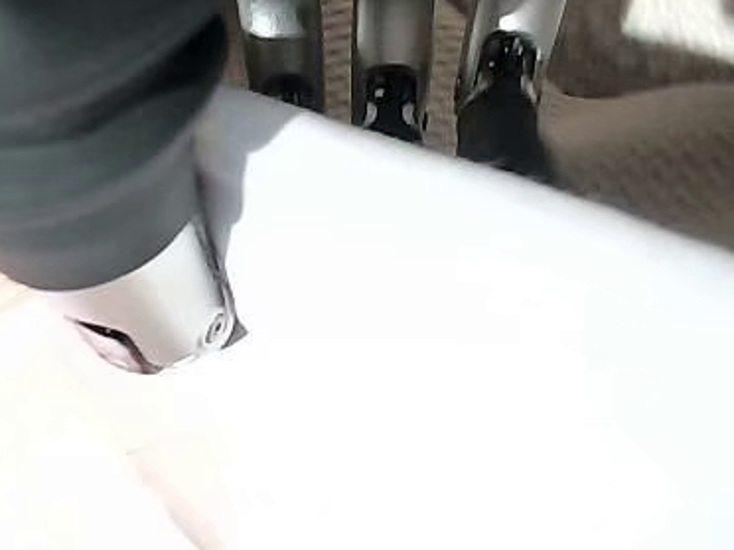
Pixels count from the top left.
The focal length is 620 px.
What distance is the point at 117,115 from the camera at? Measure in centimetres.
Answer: Roughly 5.9 cm from the viewpoint.
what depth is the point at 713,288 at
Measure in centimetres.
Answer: 7.0 cm or so.
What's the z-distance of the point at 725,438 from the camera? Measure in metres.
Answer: The point at 725,438 sits about 0.077 m away.
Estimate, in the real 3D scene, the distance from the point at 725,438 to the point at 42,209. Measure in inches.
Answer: Approximately 3.2 in.
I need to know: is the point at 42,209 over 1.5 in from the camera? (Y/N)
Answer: Y
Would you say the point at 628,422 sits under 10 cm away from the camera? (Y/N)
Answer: Y
